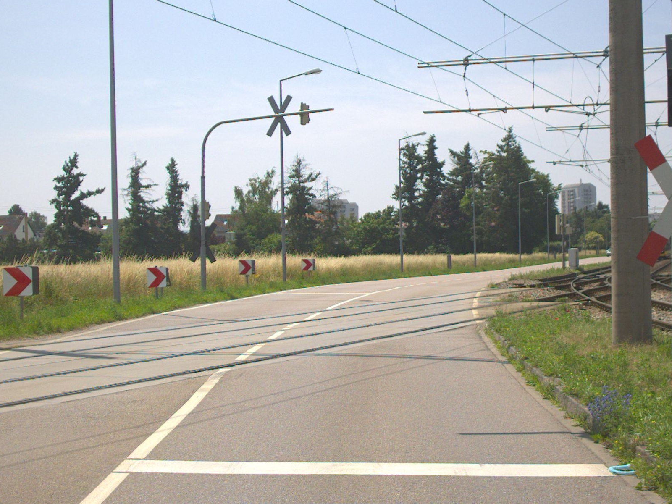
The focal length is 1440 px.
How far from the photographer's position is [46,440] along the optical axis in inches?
420

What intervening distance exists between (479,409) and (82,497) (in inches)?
204

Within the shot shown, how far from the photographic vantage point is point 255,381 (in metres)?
15.2

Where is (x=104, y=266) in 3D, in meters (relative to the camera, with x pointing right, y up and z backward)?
(-6.00, -0.36, -37.28)

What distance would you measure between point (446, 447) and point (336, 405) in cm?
271

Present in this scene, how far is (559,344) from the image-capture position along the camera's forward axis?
17.8 metres

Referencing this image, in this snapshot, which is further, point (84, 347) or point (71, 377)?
point (84, 347)

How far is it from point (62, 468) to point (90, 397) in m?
4.10

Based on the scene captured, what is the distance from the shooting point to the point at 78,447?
1035 cm

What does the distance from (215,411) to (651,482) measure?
4674 millimetres

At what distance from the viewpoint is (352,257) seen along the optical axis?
2935 inches

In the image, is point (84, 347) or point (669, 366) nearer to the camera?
point (669, 366)

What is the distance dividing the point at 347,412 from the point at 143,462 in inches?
122

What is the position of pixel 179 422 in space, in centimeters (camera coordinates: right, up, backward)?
(-129, -139, -1182)

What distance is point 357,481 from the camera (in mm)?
9029

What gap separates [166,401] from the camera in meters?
13.2

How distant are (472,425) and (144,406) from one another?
2974 millimetres

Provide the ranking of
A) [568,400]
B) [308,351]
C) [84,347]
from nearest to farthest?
[568,400]
[308,351]
[84,347]

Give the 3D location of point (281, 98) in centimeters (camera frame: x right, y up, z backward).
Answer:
(-163, 454, -4303)

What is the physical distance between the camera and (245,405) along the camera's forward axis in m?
13.0

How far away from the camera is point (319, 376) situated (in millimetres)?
15619

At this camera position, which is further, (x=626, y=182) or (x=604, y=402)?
(x=626, y=182)

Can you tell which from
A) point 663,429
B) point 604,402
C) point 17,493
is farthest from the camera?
point 604,402
